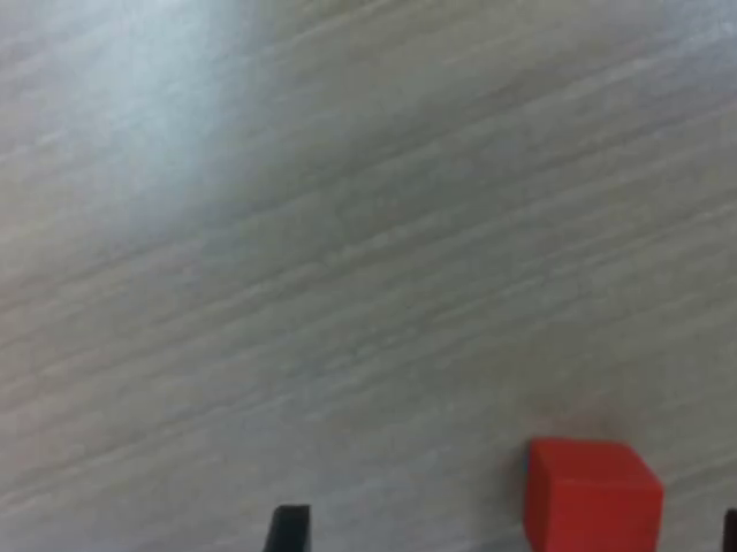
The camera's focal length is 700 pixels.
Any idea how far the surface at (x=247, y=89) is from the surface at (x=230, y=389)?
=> 3.1 inches
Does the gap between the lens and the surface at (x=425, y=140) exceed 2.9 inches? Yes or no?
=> yes
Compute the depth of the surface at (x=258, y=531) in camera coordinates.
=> 7.6 inches
